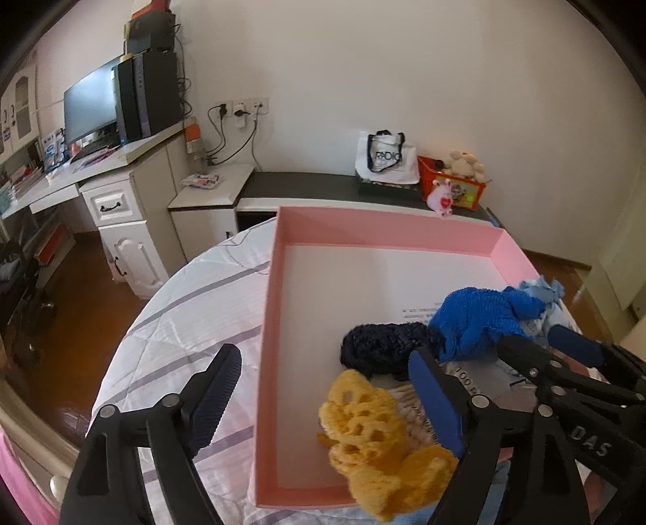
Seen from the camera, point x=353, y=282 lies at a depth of 26.0 centimeters.
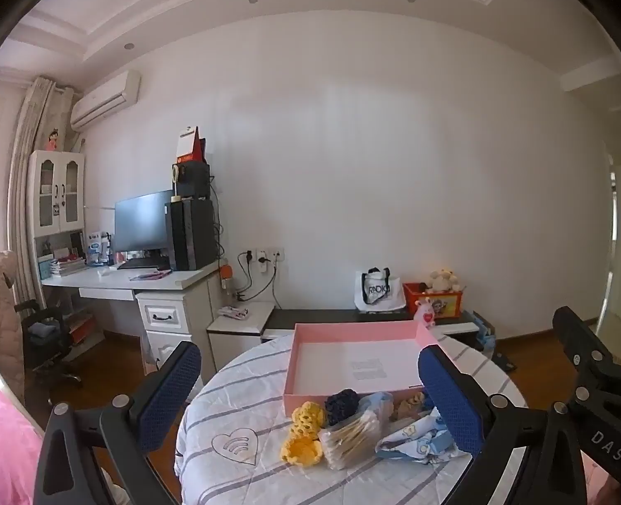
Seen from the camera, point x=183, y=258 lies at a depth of 150.3 centimeters.
